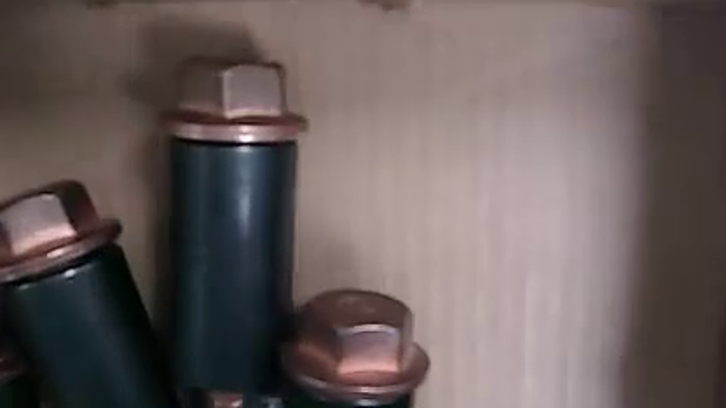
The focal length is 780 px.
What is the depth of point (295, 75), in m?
0.135
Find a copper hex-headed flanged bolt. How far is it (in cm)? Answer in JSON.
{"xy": [232, 100], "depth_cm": 12.0}
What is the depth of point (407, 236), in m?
0.144
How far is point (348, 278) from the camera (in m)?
0.146
